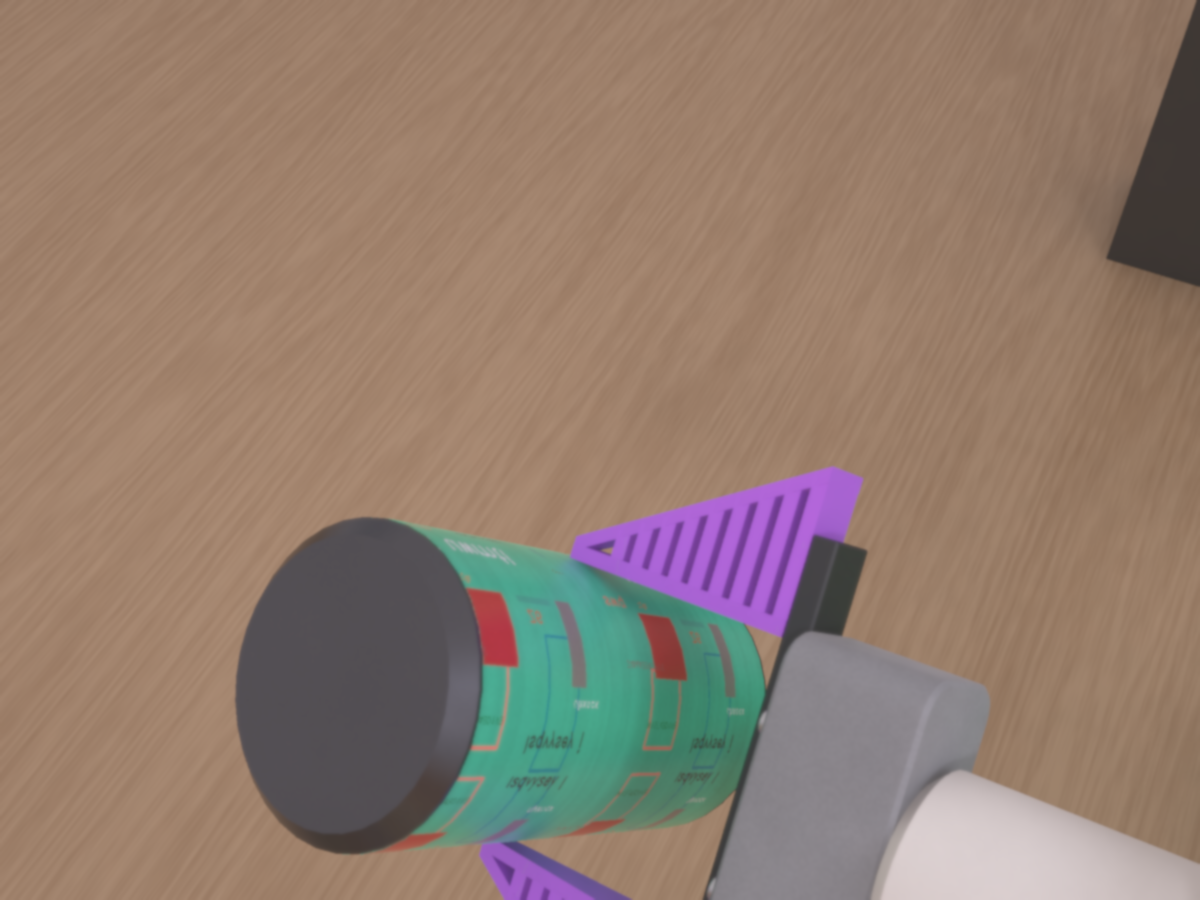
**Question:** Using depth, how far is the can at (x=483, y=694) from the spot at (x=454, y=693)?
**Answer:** 5 mm

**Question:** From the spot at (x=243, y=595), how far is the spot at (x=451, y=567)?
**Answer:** 1479 mm

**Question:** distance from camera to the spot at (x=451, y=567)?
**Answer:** 263 mm

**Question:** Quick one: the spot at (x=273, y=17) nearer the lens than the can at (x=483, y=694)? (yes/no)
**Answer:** No

